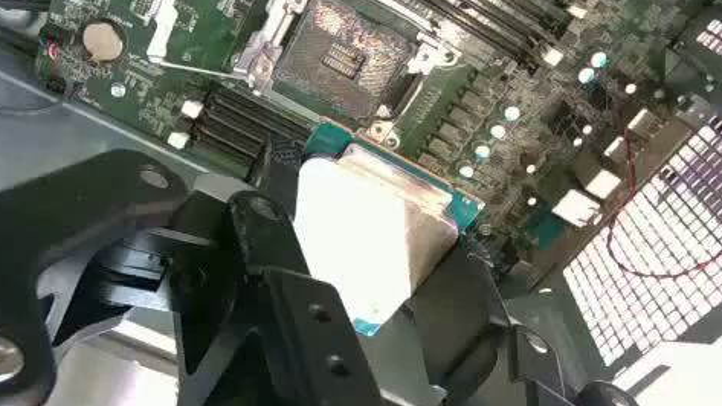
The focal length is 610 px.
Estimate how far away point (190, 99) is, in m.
0.32
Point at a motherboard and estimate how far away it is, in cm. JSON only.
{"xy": [486, 29], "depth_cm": 30.5}
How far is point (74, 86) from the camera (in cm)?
32.3
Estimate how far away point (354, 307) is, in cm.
15.9
